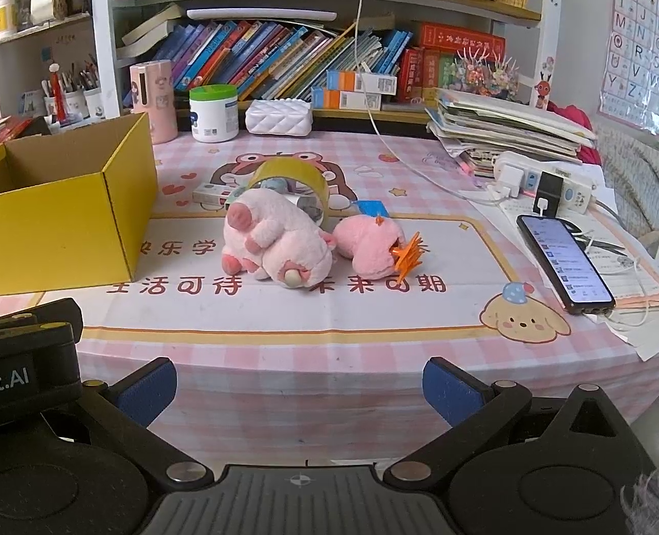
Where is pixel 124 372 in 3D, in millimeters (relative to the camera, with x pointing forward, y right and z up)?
(276, -169, -88)

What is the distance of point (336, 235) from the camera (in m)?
0.385

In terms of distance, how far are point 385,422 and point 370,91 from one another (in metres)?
0.672

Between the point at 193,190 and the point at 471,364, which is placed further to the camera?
the point at 193,190

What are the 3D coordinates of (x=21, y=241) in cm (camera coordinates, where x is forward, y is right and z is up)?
(27.9, -29.4, 2.6)

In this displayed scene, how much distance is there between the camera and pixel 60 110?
663 millimetres

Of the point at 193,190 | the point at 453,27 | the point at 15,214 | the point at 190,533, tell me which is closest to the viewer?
the point at 190,533

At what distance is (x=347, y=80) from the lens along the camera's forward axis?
0.733 m

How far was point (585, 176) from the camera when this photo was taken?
1.682 feet

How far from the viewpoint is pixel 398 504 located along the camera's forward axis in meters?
0.050

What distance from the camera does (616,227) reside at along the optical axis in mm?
496

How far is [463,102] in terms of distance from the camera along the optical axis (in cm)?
56.3

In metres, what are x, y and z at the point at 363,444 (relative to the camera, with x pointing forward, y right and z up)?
(0.315, 0.033, -0.158)

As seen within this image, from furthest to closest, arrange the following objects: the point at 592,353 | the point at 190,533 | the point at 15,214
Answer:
the point at 592,353 → the point at 15,214 → the point at 190,533

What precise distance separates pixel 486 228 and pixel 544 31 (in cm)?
55.1

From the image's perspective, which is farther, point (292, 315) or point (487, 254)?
point (487, 254)

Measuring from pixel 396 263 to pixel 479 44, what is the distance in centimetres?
70.7

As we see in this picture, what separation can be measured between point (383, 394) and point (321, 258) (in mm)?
127

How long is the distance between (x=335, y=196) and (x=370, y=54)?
450 millimetres

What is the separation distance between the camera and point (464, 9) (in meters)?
0.708

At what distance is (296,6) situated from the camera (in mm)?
703

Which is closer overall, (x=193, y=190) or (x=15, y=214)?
(x=15, y=214)

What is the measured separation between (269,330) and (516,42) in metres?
0.963
